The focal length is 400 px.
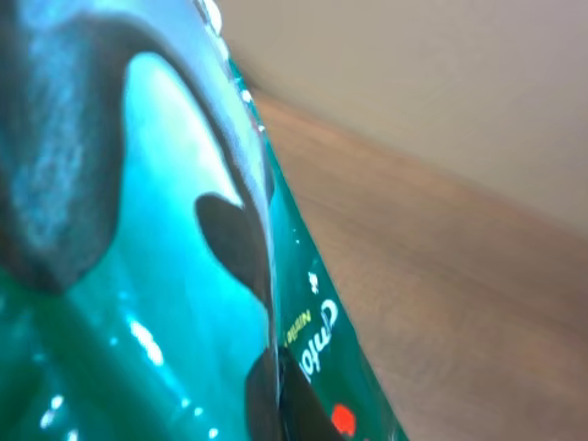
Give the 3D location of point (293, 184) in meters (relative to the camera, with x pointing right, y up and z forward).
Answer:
(-0.001, 0.029, 0.323)

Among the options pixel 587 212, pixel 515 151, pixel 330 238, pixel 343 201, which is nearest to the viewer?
pixel 330 238

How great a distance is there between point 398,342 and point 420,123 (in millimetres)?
210

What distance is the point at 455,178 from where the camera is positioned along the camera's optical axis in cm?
41.4

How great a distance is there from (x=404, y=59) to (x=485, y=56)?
0.061 meters

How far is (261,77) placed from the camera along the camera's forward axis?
0.371 metres

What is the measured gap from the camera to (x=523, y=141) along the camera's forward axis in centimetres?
38.8

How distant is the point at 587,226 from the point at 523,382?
23.9 cm

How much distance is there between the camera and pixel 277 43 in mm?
342

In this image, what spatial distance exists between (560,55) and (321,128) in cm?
19.0

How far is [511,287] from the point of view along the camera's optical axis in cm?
36.3

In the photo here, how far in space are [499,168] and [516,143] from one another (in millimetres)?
34

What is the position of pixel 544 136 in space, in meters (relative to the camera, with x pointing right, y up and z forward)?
(0.228, 0.077, 0.381)

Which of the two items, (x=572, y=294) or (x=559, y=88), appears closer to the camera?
(x=559, y=88)

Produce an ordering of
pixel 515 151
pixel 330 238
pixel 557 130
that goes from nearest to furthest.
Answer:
pixel 330 238, pixel 557 130, pixel 515 151

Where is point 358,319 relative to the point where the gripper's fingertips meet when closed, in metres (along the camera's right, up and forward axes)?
(0.053, -0.035, 0.189)

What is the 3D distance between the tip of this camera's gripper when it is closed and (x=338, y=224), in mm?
233

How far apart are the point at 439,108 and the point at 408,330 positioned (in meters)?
0.203

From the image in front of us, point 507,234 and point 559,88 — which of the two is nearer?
point 559,88

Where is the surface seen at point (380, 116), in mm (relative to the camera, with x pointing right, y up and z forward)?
(82, 99, 389)

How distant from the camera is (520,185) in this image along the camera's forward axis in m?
0.434

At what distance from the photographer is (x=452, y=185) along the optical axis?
1.330 ft

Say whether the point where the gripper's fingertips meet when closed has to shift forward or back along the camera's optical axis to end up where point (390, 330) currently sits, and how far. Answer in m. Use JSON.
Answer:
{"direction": "forward", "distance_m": 0.195}

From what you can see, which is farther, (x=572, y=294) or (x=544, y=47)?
(x=572, y=294)

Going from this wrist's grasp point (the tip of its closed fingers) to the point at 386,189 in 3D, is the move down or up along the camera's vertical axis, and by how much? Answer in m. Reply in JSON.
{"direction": "up", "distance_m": 0.063}

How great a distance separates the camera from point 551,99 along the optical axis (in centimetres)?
35.0

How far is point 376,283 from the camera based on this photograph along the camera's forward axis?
0.306 metres
